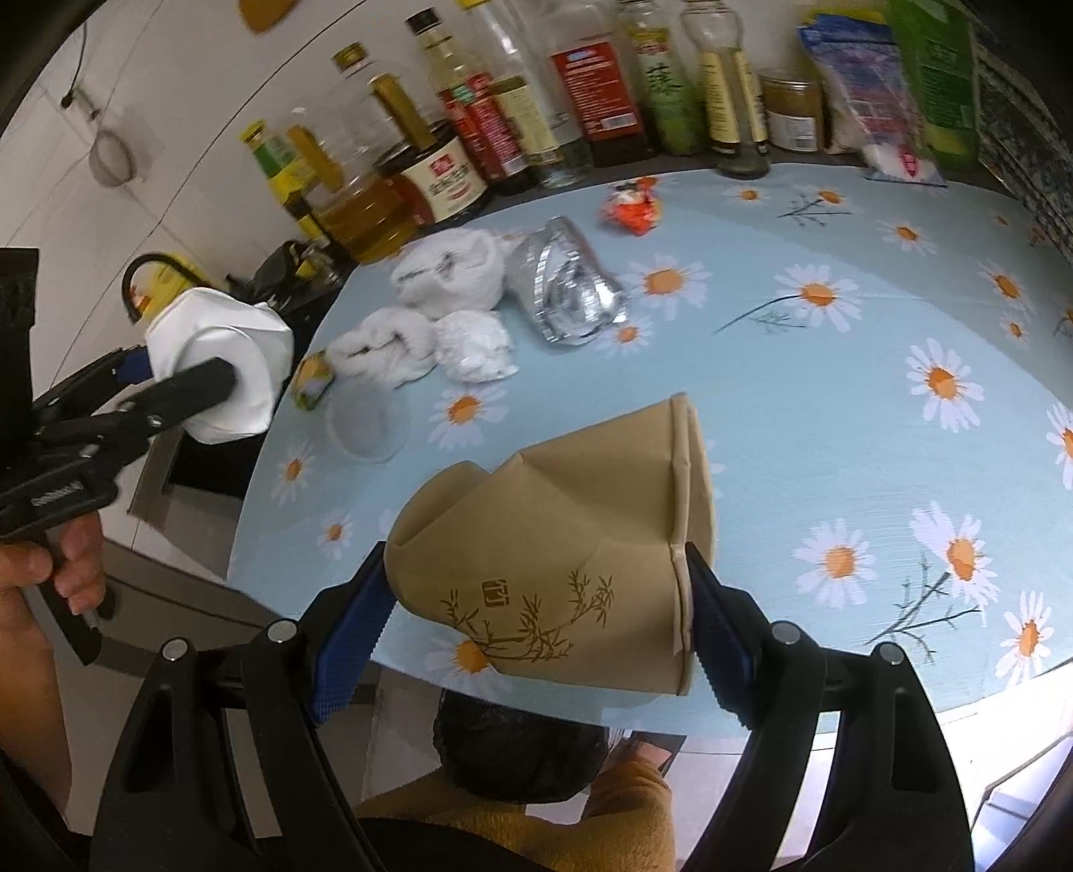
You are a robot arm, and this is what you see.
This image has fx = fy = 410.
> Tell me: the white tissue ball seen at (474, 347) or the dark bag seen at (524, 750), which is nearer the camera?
white tissue ball
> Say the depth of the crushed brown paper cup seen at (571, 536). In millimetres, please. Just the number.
87
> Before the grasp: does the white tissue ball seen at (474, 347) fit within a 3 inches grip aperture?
yes
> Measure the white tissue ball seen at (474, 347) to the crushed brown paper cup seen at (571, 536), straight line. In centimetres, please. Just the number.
18
